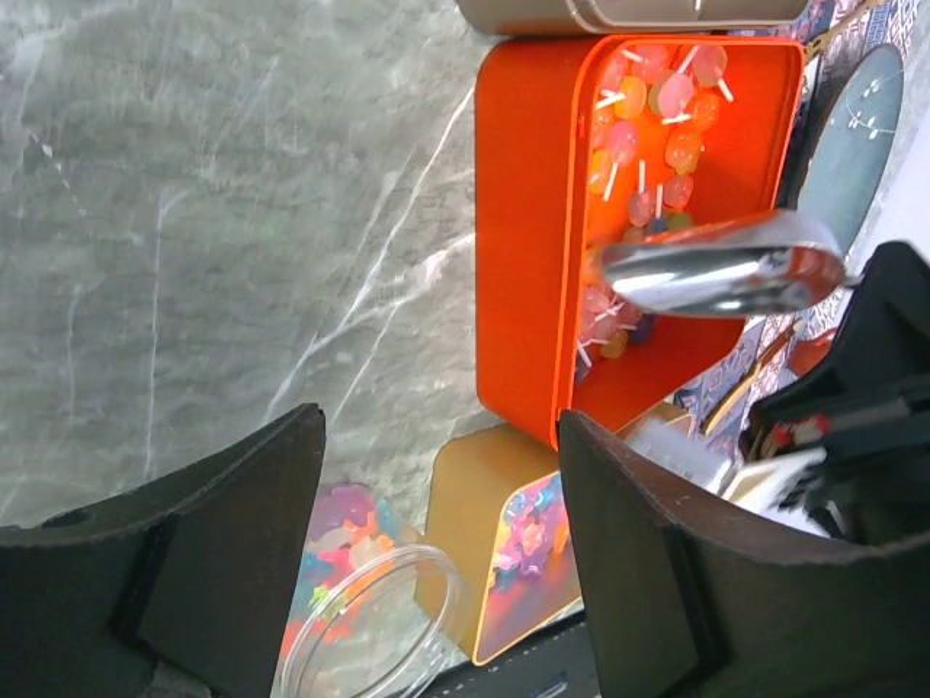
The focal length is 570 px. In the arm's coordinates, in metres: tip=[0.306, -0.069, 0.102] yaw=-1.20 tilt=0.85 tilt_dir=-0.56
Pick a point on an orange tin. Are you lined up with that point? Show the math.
Orange tin: pixel (538, 218)
Spot straight below the gripper: (280, 324)
Error right in the picture ~ 0.095 m
Error up in the picture ~ 0.033 m
Picture right, in the arm's axes = (cos(yaw), sin(yaw)) = (cos(-1.20), sin(-1.20)) = (0.362, -0.932)
Picture up, in the arm's axes = (-sin(yaw), cos(yaw)) = (0.932, 0.362)
Move = error right * picture right + error up * picture up = 0.095 * (0.362, -0.932) + 0.033 * (0.932, 0.362) = (0.065, -0.077) m
Goal = tip + move = (0.306, -0.069) + (0.065, -0.077) = (0.371, -0.146) m
Distance to move = sqrt(0.065**2 + (-0.077)**2) = 0.101 m
Lined up (within 0.02 m)? 0.101 >= 0.02, so no
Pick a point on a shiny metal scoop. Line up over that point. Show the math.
Shiny metal scoop: pixel (773, 262)
Spot straight below the gripper: (280, 324)
Error right in the picture ~ 0.203 m
Error up in the picture ~ 0.008 m
Picture right, in the arm's axes = (cos(yaw), sin(yaw)) = (cos(-1.20), sin(-1.20)) = (0.362, -0.932)
Picture up, in the arm's axes = (-sin(yaw), cos(yaw)) = (0.932, 0.362)
Move = error right * picture right + error up * picture up = 0.203 * (0.362, -0.932) + 0.008 * (0.932, 0.362) = (0.081, -0.186) m
Goal = tip + move = (0.306, -0.069) + (0.081, -0.186) = (0.387, -0.255) m
Distance to move = sqrt(0.081**2 + (-0.186)**2) = 0.203 m
Lined up before moving (within 0.02 m)? 0.203 >= 0.02, so no
